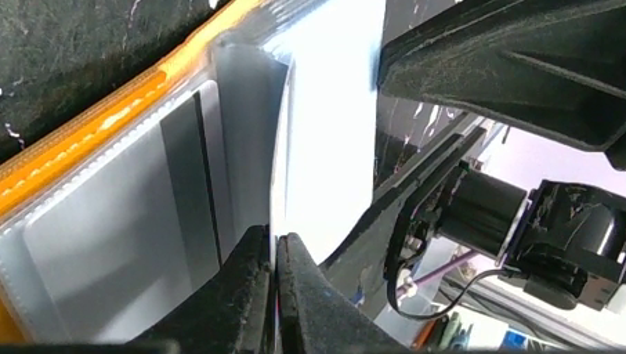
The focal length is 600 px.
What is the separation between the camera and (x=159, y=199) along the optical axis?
133mm

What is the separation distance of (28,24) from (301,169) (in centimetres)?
9.2

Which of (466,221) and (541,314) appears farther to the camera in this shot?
(541,314)

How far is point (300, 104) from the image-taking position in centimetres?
15.6

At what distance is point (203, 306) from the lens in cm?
9.3

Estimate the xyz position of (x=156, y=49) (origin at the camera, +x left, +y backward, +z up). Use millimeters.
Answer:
(33, -124, 27)

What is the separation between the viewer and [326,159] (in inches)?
7.18

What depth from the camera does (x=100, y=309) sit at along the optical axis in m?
0.126

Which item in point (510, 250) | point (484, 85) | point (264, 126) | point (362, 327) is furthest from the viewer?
point (510, 250)

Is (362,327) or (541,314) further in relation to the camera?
(541,314)

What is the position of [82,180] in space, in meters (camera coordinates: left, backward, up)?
(0.043, -0.109, -0.001)

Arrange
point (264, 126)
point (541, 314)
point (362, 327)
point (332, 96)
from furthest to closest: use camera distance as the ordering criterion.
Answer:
point (541, 314) > point (332, 96) > point (264, 126) > point (362, 327)

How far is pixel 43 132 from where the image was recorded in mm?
106

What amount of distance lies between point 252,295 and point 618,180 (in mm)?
707

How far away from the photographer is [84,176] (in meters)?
0.109

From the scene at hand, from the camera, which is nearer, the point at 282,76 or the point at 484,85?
the point at 282,76

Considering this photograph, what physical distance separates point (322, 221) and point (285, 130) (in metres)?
0.056

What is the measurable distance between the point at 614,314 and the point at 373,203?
8.71 inches

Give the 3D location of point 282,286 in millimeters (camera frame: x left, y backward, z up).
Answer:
(5, -105, -19)

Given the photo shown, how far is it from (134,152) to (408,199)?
320 millimetres

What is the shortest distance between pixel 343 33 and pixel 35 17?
8.8 centimetres

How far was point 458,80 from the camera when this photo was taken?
0.617 ft

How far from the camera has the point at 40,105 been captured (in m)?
0.102
